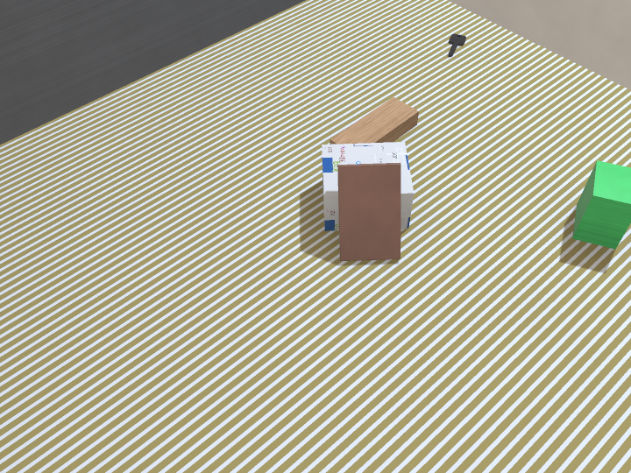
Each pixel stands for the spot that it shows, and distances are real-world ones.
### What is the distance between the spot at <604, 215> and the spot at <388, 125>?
approximately 240mm

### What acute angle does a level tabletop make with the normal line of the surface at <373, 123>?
approximately 90 deg

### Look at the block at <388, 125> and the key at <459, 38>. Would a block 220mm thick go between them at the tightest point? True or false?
false

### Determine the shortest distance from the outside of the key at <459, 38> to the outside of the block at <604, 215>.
approximately 275mm

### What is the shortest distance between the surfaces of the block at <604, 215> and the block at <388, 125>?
approximately 195mm

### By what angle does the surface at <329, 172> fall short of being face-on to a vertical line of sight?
approximately 0 deg

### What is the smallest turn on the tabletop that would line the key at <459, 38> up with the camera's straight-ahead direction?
approximately 25 deg

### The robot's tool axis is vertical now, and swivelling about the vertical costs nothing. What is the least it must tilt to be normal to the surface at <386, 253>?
approximately 55 deg

